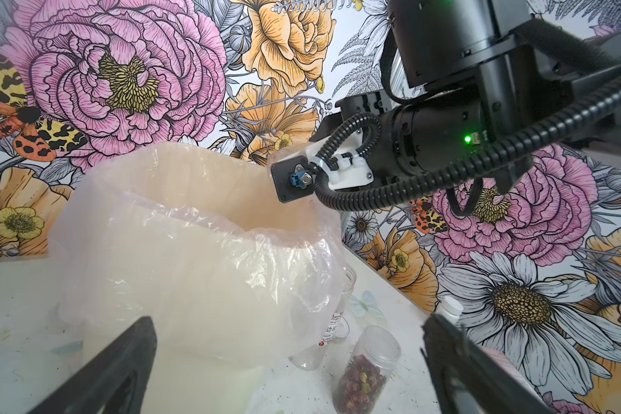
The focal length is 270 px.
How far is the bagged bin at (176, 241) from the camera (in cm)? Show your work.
Real span ≈ 21.2 cm
Opposite edges: (95, 166), (276, 360)
Span in the image = √((276 − 95)² + (360 − 166)²) = 265 px
Distance from the camera = focal length × real span / span in the image = 270 × 21.2 / 265 = 21.6 cm
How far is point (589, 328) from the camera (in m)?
0.557
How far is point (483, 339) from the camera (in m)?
0.686
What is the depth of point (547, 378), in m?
0.597
